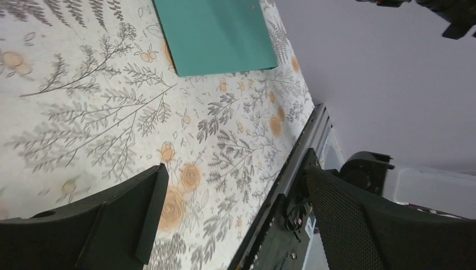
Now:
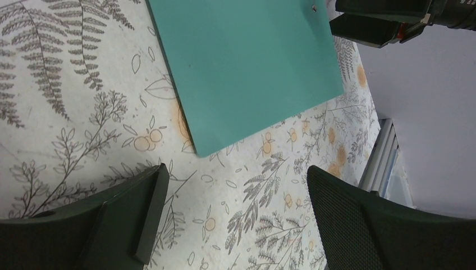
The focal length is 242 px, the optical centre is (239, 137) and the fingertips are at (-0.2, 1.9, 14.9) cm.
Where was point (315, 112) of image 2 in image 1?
[258, 77]
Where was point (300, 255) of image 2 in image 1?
[251, 168]
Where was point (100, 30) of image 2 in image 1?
out of view
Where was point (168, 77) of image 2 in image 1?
[159, 25]
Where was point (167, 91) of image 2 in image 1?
[158, 32]
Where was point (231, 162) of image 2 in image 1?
[199, 87]
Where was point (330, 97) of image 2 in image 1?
[268, 67]
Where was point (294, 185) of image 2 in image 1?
[244, 119]
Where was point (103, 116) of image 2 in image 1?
[123, 35]
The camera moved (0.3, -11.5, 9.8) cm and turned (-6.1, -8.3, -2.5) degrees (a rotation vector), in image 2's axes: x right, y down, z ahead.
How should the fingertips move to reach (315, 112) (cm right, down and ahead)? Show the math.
In image 1: (258, 77)
Lens distortion: small
With the camera's turn undone = (258, 77) rotated by (6.1, 8.3, 2.5) degrees = (299, 49)
Disparity in y = 49 - 112 = -63 px
Pixels from centre = 49 - 137 = -88 px
Depth = (focal length * move down - pixels from centre * move ahead) / disparity = (242 * (-11.5) - (-88) * 9.8) / (-63) = (-2783 - (-862.4)) / (-63) = -1920.6 / (-63) = 30.5 cm
Right of the camera = (x - centre x) * depth / focal length = (315 - 239) * 30.5 / 242 = 9.6 cm
Down from the camera = (y - centre y) * depth / focal length = (112 - 137) * 30.5 / 242 = -3.2 cm
Offset = (right, down, depth) - fingertips = (9.6, -3.2, 30.5) - (-0.2, 1.9, 14.9) = (9.8, -5.1, 15.6) cm
Is that point where the fingertips would close? no
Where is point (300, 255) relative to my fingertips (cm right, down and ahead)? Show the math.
In image 1: (251, 168)
Lens distortion: small
With the camera's turn undone = (251, 168) rotated by (6.1, 8.3, 2.5) degrees = (286, 144)
Disparity in y = 144 - 255 = -111 px
Pixels from centre = 144 - 137 = 7 px
Depth = (focal length * move down - pixels from centre * move ahead) / disparity = (242 * (-11.5) - 7 * 9.8) / (-111) = (-2783 - 68.6) / (-111) = -2851.6 / (-111) = 25.7 cm
Right of the camera = (x - centre x) * depth / focal length = (300 - 239) * 25.7 / 242 = 6.5 cm
Down from the camera = (y - centre y) * depth / focal length = (255 - 137) * 25.7 / 242 = 12.5 cm
Offset = (right, down, depth) - fingertips = (6.5, 12.5, 25.7) - (-0.2, 1.9, 14.9) = (6.7, 10.6, 10.8) cm
Is that point where the fingertips would close? no
